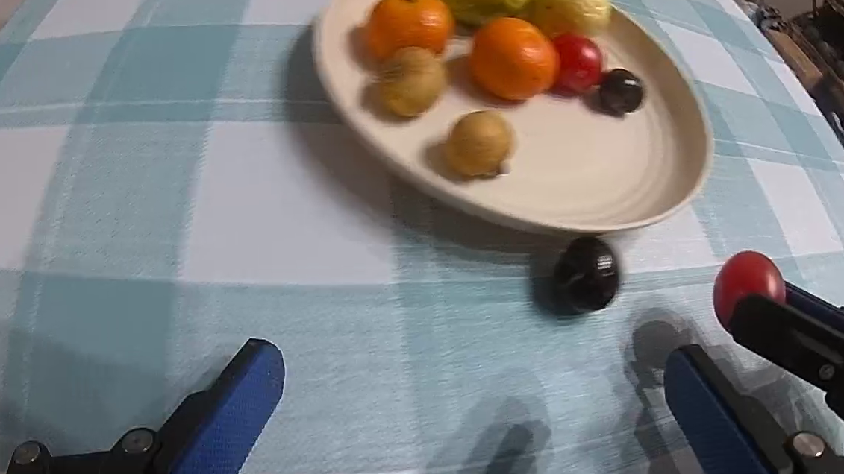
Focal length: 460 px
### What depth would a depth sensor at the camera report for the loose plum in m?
0.152

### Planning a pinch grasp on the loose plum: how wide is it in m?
0.025

